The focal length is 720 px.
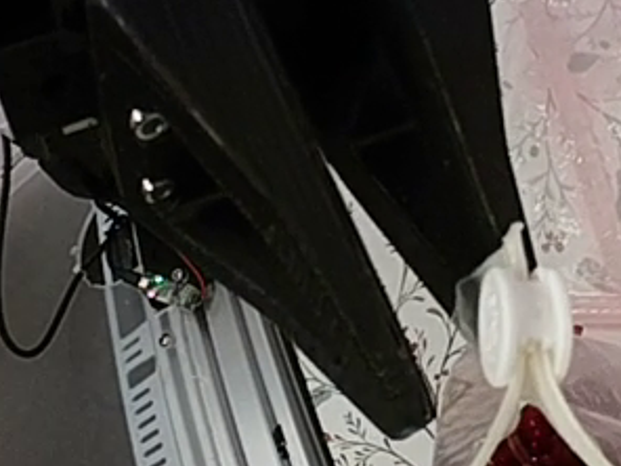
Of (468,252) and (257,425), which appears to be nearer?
(468,252)

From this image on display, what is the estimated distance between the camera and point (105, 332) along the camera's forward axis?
1.781ft

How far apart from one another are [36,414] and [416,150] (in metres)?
0.515

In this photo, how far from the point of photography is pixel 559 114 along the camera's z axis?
41.4cm

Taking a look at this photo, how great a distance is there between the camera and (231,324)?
477mm

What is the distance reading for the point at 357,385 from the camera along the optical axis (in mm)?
106

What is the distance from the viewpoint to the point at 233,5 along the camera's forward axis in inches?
3.88

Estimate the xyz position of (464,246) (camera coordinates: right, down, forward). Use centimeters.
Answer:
(2.5, 0.2, 11.6)

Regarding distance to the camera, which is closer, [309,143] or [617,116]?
[309,143]

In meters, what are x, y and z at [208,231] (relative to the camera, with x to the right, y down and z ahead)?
(-0.019, 0.000, 0.132)

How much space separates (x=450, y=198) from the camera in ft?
0.385

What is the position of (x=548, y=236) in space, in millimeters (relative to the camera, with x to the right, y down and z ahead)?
(133, 2, 384)

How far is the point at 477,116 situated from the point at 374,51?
0.027 meters

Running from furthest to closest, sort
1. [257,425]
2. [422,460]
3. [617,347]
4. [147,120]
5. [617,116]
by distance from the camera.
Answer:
[257,425] > [617,116] > [422,460] > [617,347] > [147,120]

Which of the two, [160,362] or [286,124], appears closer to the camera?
[286,124]

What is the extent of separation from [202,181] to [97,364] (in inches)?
17.30

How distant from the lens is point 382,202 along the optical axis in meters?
0.138

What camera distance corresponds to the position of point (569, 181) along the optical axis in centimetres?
39.1

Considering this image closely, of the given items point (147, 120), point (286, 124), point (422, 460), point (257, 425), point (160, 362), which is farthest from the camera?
point (160, 362)

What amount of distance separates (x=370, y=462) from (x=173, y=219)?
0.940 ft

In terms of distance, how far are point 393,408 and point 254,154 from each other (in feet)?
0.134

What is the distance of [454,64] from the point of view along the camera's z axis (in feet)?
0.351

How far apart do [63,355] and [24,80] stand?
18.58 inches
